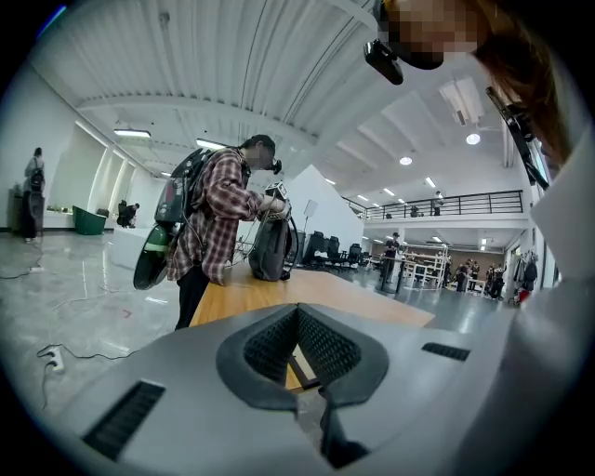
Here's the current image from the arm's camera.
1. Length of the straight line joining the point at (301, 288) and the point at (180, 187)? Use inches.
approximately 31.3 in
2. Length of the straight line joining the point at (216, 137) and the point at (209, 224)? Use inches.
approximately 126.6 in
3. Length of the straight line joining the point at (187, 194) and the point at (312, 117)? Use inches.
approximately 90.6 in
